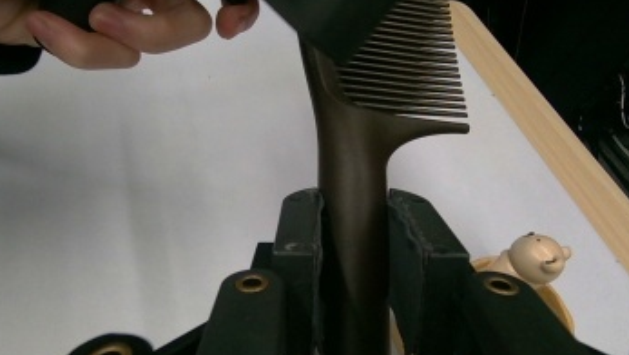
[INFO] closer to viewer the spot at pixel (33, 250) vs the spot at pixel (220, 93): The spot at pixel (33, 250).
[INFO] dark brown plastic wide-tooth comb position in the image: (356, 156)
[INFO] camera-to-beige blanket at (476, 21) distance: No beige blanket visible.
